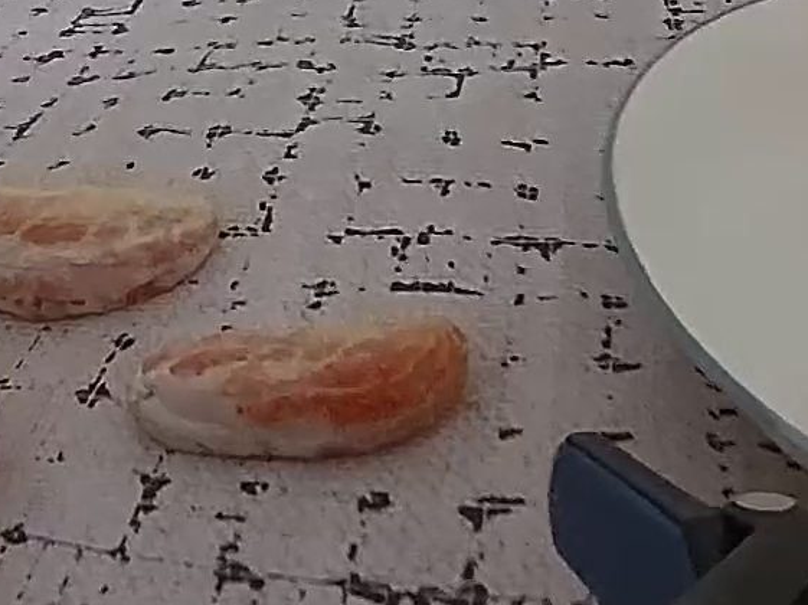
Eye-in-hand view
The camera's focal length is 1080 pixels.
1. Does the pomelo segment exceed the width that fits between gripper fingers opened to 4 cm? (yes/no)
No
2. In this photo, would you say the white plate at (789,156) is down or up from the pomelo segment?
up
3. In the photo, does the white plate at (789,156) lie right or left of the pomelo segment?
right
